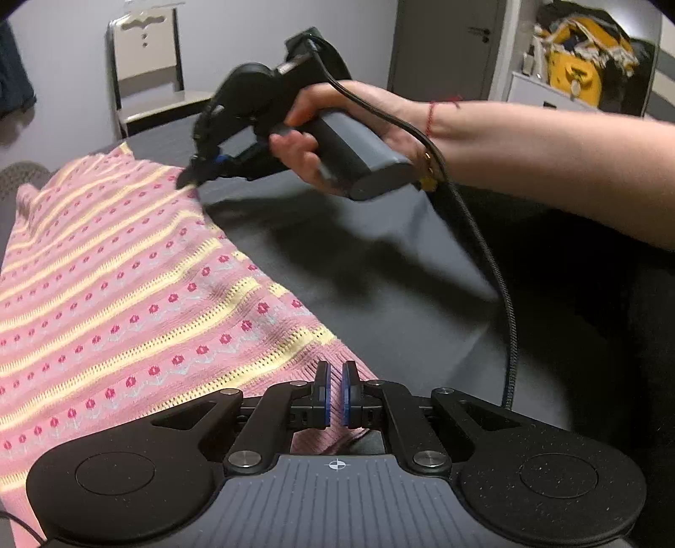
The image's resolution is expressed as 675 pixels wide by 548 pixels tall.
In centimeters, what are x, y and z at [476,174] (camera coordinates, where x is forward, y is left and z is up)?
(19.9, -9.8, 8.2)

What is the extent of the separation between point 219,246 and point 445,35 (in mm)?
2693

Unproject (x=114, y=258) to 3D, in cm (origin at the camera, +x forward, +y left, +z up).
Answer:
(23.5, 20.5, 3.0)

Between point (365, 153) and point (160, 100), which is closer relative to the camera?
point (365, 153)

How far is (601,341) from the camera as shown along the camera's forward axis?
22.3 cm

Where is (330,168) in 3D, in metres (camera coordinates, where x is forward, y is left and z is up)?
(0.202, 0.005, 0.082)

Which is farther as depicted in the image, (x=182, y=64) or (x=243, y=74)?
(x=182, y=64)

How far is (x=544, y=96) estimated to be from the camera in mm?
1234

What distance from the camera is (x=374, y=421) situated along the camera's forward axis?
0.10 m

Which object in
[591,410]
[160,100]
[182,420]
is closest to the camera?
[182,420]

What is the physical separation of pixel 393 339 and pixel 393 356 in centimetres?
1.4

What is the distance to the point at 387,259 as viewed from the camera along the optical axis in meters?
0.28

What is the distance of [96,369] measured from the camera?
16.5 cm

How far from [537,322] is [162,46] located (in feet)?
6.17

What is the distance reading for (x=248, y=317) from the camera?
0.693 ft

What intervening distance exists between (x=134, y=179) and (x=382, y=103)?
317mm

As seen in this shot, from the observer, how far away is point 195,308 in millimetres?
210

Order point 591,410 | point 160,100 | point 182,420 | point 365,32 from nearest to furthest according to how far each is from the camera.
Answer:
point 182,420 < point 591,410 < point 160,100 < point 365,32

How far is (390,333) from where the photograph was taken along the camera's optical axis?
218 mm

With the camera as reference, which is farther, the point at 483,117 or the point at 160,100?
the point at 160,100

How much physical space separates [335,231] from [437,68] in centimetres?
258.0

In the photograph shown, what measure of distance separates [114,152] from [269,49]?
5.647ft

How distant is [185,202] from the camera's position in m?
0.29
